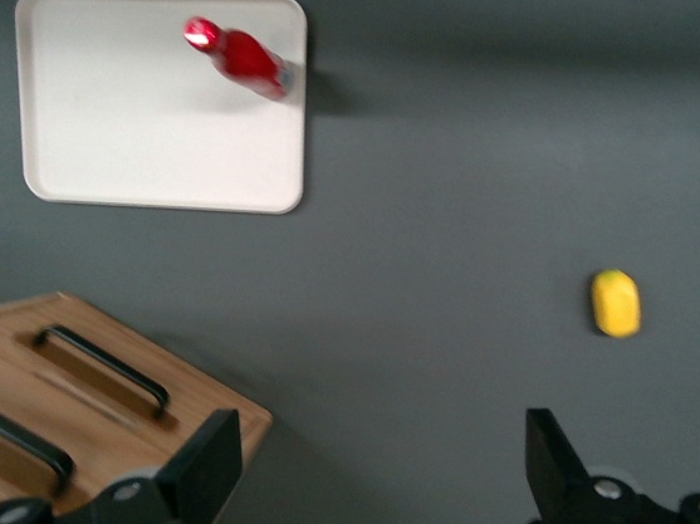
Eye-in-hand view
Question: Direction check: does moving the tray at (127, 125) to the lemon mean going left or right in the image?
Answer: right

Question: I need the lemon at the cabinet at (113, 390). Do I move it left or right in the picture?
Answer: left

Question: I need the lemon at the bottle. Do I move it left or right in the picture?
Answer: left

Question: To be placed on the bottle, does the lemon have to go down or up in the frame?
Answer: up

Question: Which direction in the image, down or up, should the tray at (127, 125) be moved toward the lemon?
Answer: down

